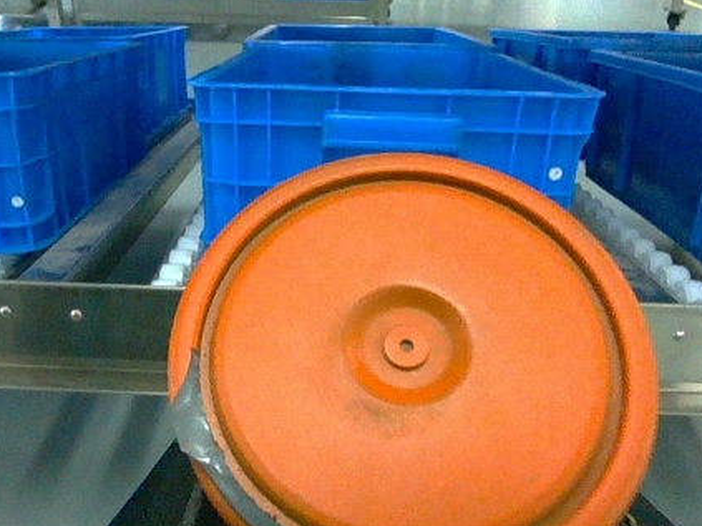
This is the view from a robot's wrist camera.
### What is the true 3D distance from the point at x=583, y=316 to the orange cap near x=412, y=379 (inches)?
A straight line from the point at x=583, y=316 to the orange cap near x=412, y=379 would be 0.7 inches long.

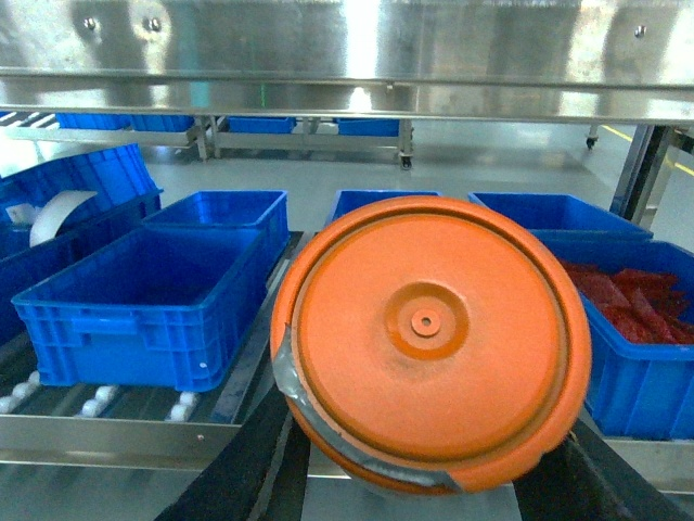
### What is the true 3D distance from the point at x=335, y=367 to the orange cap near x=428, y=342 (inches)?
A straight line from the point at x=335, y=367 to the orange cap near x=428, y=342 would be 0.6 inches long.

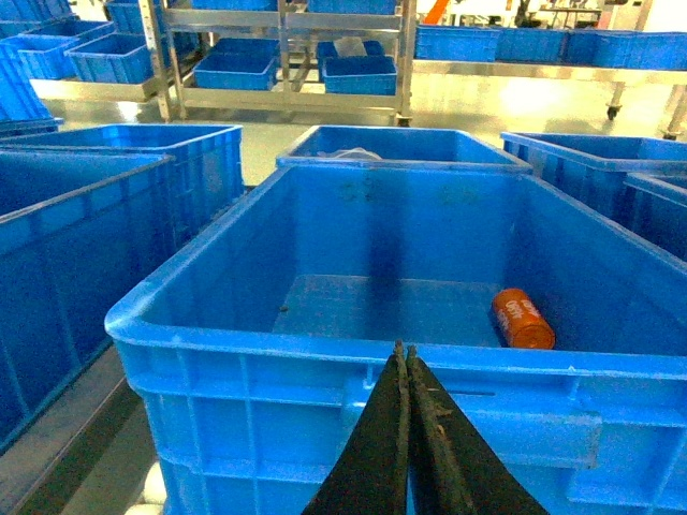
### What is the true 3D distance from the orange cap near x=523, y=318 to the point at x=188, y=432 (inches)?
A straight line from the orange cap near x=523, y=318 to the point at x=188, y=432 would be 13.5 inches long.

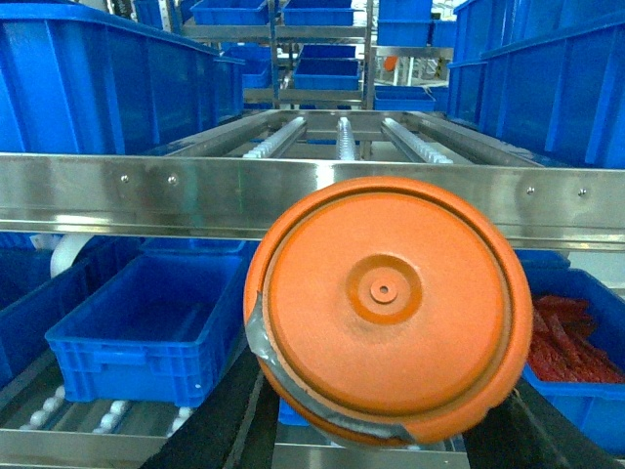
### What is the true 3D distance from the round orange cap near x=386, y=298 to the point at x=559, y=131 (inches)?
A straight line from the round orange cap near x=386, y=298 to the point at x=559, y=131 would be 22.3 inches long.

